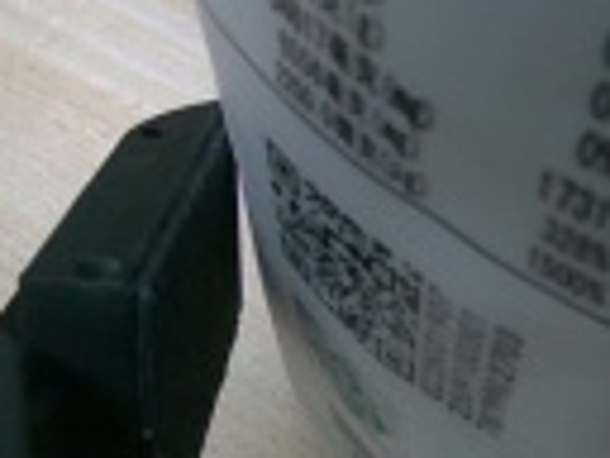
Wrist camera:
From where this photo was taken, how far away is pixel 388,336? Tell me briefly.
7.0 cm from the camera.
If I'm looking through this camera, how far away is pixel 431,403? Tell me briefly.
About 7.2 cm.
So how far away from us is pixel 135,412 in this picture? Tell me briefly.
7.5 cm.
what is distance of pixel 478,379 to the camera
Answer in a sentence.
That's 6.6 cm.
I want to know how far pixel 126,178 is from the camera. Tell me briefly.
Somewhere near 8.5 cm.
